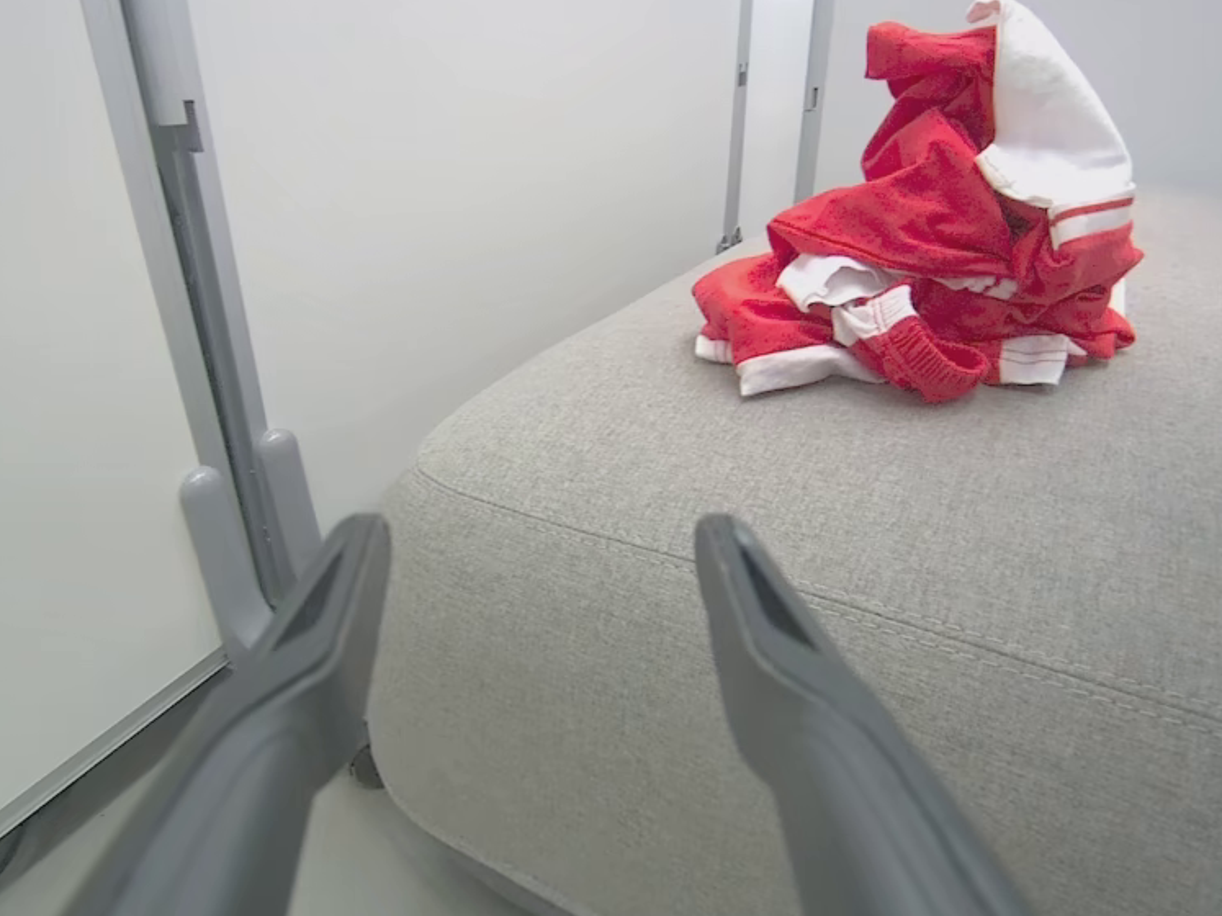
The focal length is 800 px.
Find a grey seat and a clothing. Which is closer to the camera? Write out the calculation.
Grey seat: at (1155, 604), depth ≈ 26.7 cm
Clothing: at (925, 270), depth ≈ 37.2 cm
Compare the depths: 26.7 < 37.2
Closer to the camera: grey seat
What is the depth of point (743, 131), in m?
1.401
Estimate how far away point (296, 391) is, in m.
0.698
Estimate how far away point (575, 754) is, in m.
0.364
